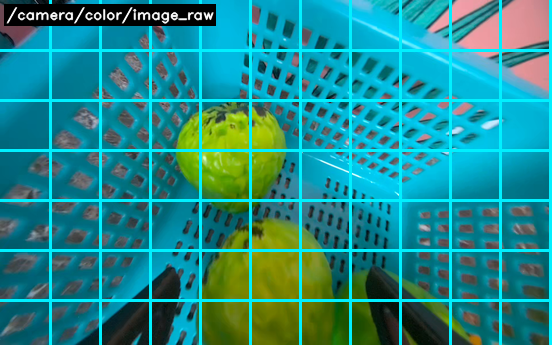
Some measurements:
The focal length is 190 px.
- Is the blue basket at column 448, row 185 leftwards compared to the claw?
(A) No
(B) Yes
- A
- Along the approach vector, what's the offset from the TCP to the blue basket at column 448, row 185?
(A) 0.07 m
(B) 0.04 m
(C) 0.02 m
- A
